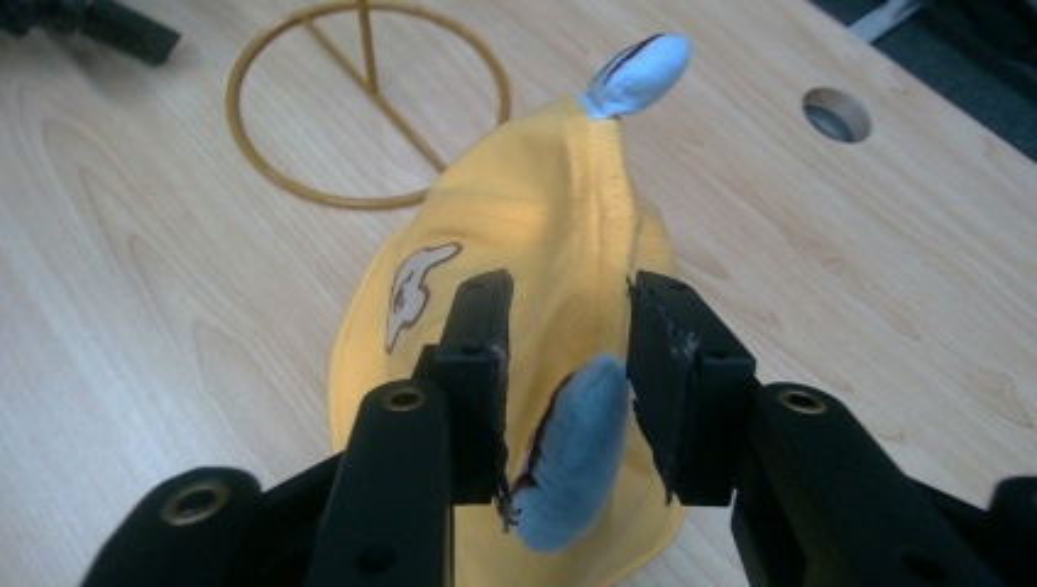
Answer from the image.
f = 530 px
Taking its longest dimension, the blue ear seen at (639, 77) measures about 3.5 centimetres.
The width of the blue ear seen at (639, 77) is 1.8 centimetres.
